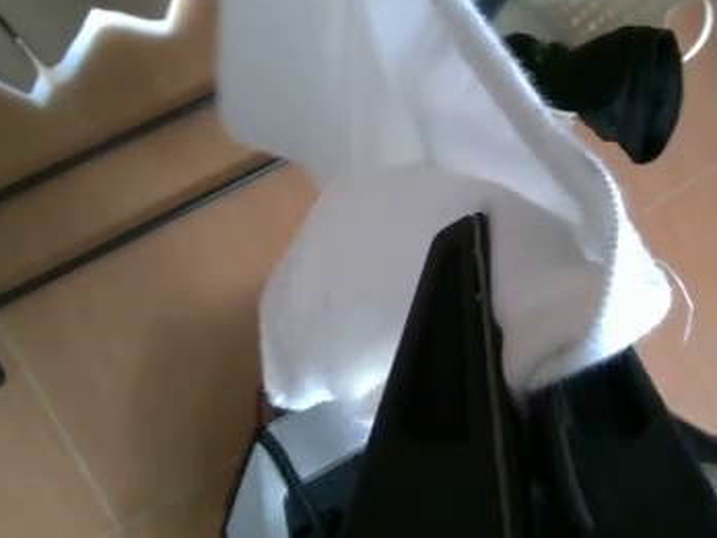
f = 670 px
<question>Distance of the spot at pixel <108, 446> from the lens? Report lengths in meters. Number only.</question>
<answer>1.25</answer>
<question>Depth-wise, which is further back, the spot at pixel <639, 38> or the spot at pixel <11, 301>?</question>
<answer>spot at pixel <11, 301></answer>
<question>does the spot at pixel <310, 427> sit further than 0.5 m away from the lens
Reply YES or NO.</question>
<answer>YES</answer>
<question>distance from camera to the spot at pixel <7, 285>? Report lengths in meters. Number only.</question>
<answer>1.26</answer>
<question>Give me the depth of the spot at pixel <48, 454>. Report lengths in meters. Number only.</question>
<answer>1.23</answer>
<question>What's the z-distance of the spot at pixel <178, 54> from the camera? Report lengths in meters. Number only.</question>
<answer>1.34</answer>
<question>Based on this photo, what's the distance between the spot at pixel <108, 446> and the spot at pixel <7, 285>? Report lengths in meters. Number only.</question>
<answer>0.33</answer>
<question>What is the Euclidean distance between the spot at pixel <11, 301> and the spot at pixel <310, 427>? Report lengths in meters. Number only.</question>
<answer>0.60</answer>
